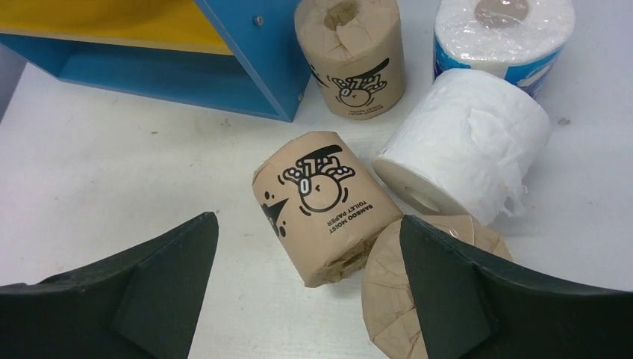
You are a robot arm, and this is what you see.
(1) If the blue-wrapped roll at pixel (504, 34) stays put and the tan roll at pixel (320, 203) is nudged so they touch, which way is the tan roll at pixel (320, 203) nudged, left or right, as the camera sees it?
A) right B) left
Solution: A
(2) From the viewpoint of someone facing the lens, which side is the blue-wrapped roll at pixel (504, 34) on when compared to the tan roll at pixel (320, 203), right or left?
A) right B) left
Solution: B
